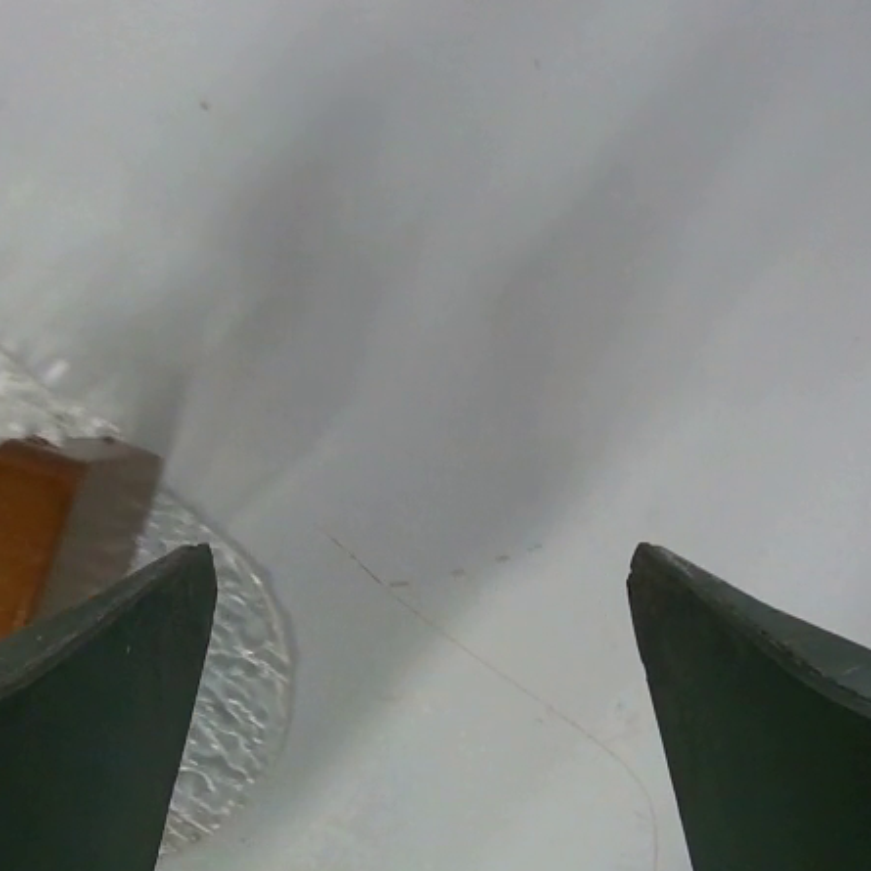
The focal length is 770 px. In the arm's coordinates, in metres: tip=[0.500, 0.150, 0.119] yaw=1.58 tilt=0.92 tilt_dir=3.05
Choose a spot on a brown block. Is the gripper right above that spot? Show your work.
Brown block: pixel (57, 517)
Spot straight below the gripper: (384, 535)
Error right in the picture ≈ -0.074 m
Error up in the picture ≈ 0.009 m
Picture right, in the arm's axes = (cos(yaw), sin(yaw)) = (cos(1.58), sin(1.58)) = (-0.009, 1.000)
Picture up, in the arm's axes = (-sin(yaw), cos(yaw)) = (-1.000, -0.009)
Move = error right × picture right + error up × picture up = -0.074 × (-0.009, 1.000) + 0.009 × (-1.000, -0.009) = (-0.008, -0.074) m
New position = tip + move = (0.500, 0.150) + (-0.008, -0.074) = (0.492, 0.076) m
Length of the move = √((-0.008)² + (-0.074)²) = 0.074 m
Lined up (within 0.02 m)? 0.074 ≥ 0.02, so no
